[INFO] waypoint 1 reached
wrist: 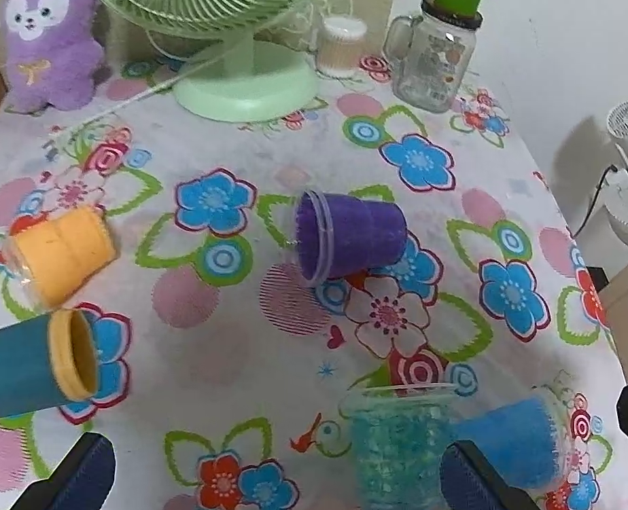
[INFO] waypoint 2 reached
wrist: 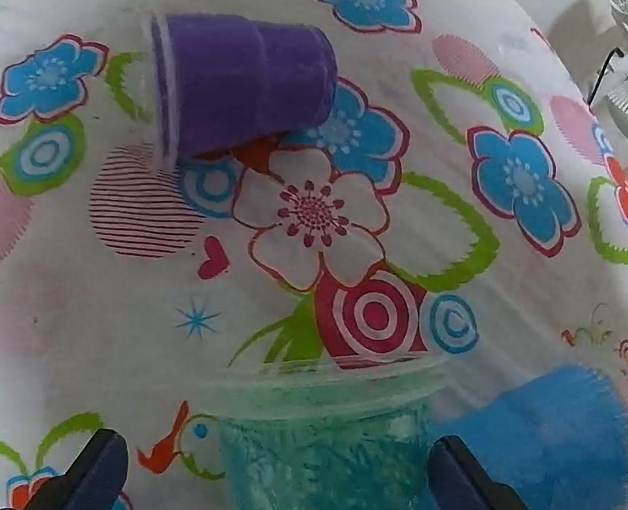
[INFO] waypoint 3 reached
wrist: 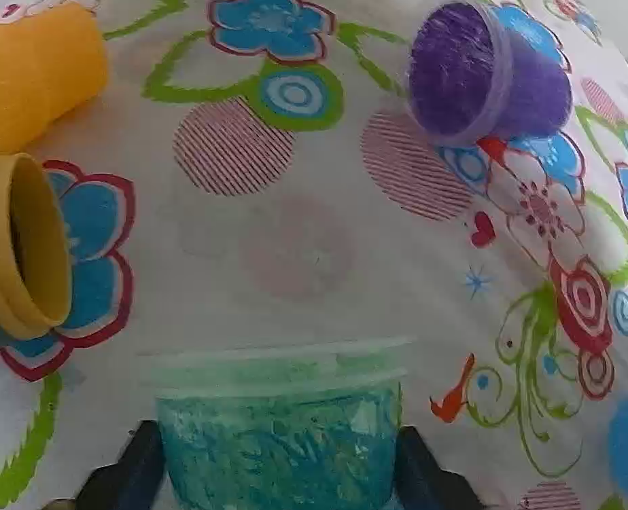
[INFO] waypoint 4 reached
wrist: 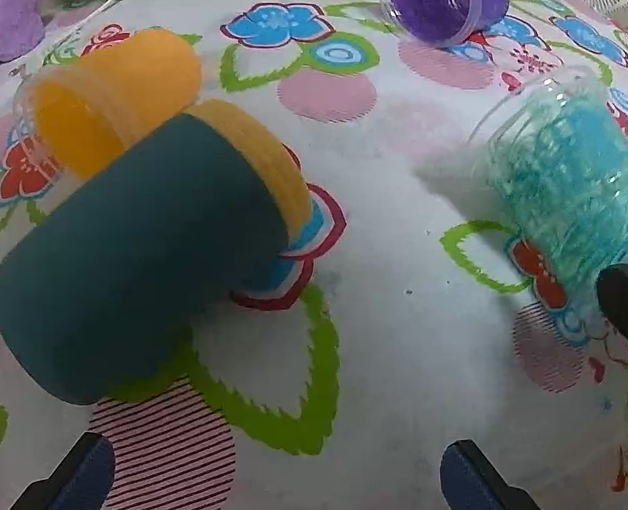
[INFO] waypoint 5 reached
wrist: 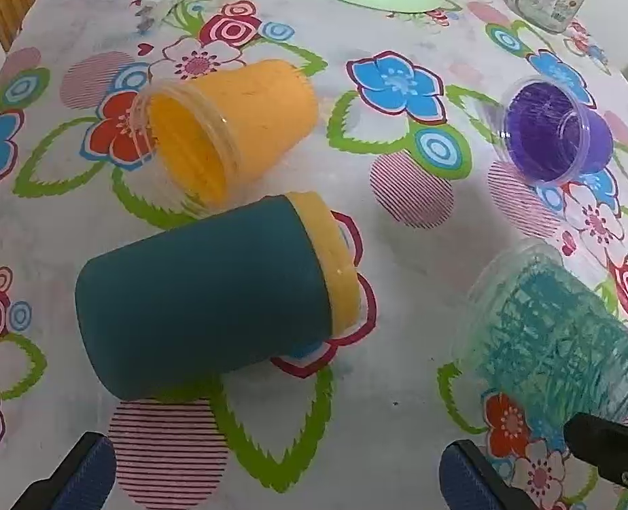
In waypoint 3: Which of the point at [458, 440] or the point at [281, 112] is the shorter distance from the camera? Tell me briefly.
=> The point at [458, 440] sits closer.
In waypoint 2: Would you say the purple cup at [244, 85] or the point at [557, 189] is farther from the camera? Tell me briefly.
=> The point at [557, 189] is more distant.
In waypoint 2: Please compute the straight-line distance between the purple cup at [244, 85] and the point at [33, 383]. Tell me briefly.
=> Looks like 149 mm.
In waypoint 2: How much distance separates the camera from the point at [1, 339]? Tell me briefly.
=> Somewhere near 144 mm.
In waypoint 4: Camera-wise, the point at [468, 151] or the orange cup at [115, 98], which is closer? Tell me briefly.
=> The orange cup at [115, 98].
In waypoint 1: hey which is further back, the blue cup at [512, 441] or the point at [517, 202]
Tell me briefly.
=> The point at [517, 202] is further.
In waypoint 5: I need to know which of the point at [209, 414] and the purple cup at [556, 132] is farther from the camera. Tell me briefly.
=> Looks like the purple cup at [556, 132].
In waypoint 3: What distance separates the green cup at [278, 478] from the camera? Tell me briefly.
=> Depth: 79 mm.
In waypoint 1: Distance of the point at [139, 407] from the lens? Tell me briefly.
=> Close to 265 mm.
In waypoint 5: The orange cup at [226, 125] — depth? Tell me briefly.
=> It's 170 mm away.
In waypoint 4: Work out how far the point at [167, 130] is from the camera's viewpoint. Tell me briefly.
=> 134 mm, roughly.
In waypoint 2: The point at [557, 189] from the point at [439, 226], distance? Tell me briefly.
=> Close to 101 mm.
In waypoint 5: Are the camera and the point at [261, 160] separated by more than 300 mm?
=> no
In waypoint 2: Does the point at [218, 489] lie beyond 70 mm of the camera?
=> yes
